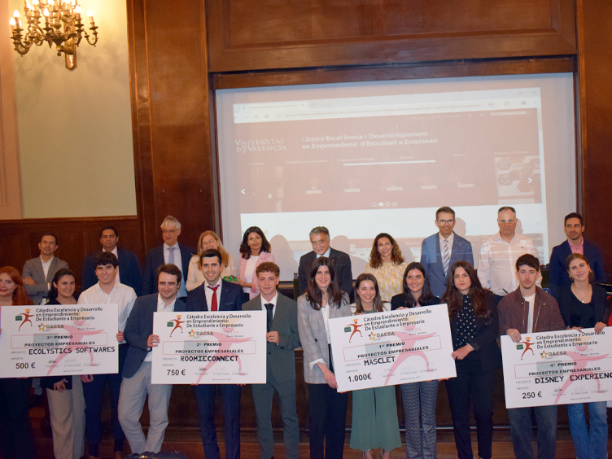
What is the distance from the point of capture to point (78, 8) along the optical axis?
554 centimetres

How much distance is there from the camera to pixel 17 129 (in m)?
5.84

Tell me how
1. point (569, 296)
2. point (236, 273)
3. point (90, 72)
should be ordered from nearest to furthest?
point (569, 296)
point (236, 273)
point (90, 72)

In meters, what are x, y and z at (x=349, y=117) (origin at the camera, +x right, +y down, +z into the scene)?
(0.49, -1.26, 5.46)

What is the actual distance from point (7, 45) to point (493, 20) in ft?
18.3

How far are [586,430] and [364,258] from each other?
2749 mm

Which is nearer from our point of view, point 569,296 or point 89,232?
point 569,296

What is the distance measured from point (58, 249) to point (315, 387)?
3983 mm

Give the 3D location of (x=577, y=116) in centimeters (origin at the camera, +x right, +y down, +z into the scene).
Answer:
(291, -121, 515)

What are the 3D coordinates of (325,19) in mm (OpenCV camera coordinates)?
(217, -2270, 5244)

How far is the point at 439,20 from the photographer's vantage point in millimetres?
5150

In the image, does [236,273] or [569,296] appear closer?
[569,296]

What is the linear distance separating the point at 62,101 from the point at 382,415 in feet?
16.4

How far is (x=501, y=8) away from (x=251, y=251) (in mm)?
3666

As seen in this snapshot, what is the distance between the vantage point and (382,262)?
4.27 meters

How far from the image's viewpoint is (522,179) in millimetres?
5300

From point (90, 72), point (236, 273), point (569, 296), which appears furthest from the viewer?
point (90, 72)

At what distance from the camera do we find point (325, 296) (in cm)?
334

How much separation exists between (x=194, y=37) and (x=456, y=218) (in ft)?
11.5

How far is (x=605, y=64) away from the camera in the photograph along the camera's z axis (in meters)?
4.98

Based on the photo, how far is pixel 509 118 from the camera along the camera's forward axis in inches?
208

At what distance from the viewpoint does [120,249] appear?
501cm
